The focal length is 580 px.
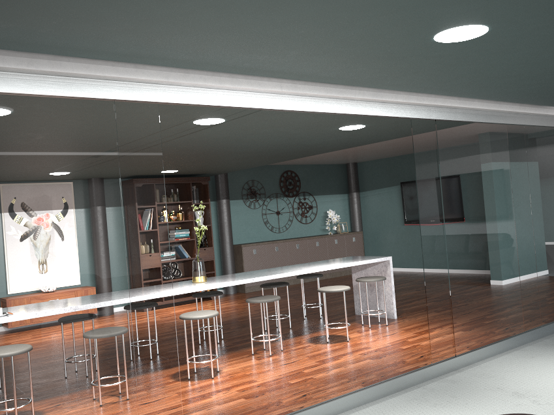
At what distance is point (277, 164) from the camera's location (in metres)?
10.9

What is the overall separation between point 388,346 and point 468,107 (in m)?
2.20

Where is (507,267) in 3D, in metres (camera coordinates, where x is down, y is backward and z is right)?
(0.50, -4.87, 1.93)

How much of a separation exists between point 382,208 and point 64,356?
31.1 ft

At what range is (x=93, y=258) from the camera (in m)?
2.70

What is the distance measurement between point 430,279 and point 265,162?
4426 millimetres

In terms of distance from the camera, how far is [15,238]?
2.50 metres

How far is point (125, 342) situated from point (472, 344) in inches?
113

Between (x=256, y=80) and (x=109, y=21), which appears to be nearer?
(x=109, y=21)

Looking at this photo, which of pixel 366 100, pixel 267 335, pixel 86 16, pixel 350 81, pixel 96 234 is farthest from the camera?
pixel 267 335

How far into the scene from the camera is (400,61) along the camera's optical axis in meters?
3.17

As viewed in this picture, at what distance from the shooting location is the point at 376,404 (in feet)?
12.1

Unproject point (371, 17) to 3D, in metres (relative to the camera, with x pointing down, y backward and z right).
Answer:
(-0.78, -2.40, 0.39)

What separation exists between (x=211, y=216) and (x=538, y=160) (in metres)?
5.86

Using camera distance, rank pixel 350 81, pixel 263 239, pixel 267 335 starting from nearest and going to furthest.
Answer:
pixel 350 81 < pixel 267 335 < pixel 263 239

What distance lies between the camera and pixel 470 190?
15.1 ft

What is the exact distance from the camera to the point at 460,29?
2.64 metres

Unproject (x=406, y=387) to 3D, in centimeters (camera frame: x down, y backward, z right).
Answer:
(123, -397, 89)

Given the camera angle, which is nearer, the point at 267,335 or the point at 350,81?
the point at 350,81

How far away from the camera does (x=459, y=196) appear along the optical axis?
4516 millimetres

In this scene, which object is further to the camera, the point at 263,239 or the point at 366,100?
the point at 263,239

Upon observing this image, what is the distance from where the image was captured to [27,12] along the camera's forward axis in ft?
6.65

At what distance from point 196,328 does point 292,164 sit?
4899 mm
